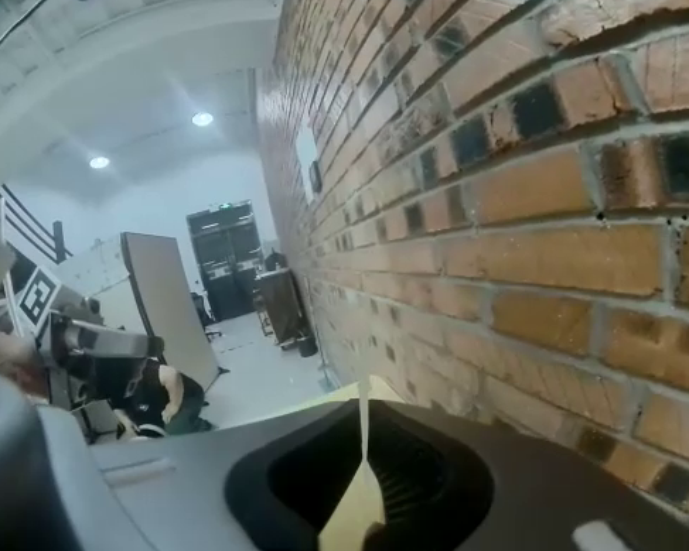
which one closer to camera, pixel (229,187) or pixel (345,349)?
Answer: Pixel (345,349).
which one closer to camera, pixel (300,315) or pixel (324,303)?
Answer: Pixel (324,303).
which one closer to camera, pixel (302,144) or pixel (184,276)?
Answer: Pixel (302,144).
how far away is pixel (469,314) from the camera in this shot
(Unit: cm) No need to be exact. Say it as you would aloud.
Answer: Twenty-four centimetres.
